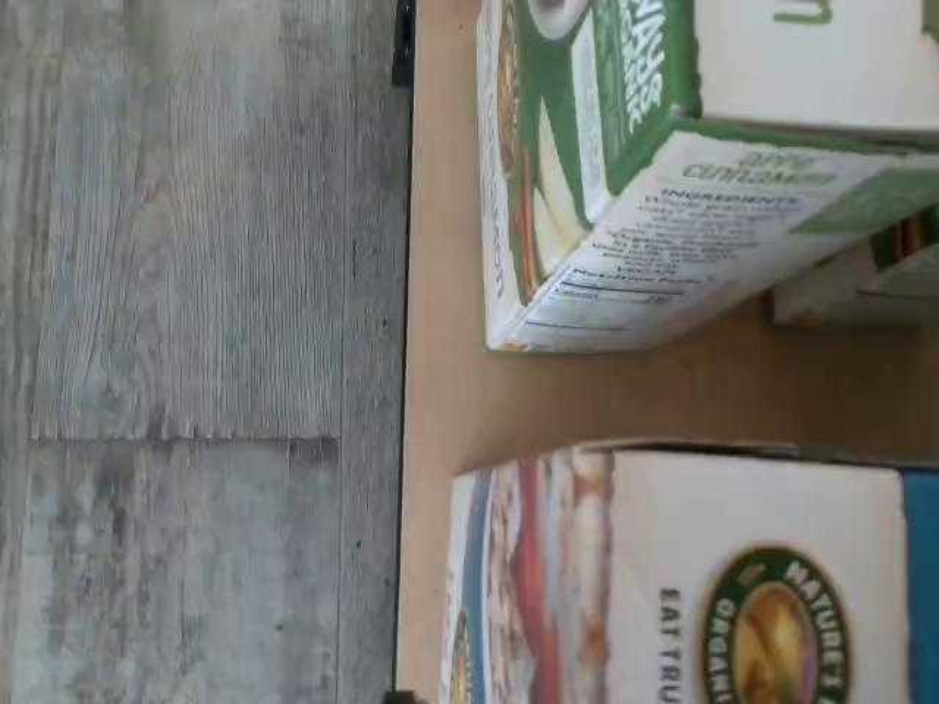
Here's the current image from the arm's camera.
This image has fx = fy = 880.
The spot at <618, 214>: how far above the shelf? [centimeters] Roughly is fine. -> Approximately 16 centimeters.
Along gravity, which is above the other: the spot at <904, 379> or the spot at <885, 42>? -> The spot at <885, 42>.
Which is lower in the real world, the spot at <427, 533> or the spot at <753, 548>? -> The spot at <427, 533>.
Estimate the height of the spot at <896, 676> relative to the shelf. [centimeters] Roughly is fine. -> Approximately 20 centimeters.
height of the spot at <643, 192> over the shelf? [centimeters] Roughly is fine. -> Approximately 17 centimeters.
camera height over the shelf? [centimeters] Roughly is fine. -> Approximately 32 centimeters.
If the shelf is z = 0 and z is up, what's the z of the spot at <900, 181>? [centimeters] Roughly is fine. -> Approximately 18 centimeters.
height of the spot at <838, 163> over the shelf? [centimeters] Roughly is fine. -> Approximately 19 centimeters.
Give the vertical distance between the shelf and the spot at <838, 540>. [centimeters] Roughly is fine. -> Approximately 20 centimeters.
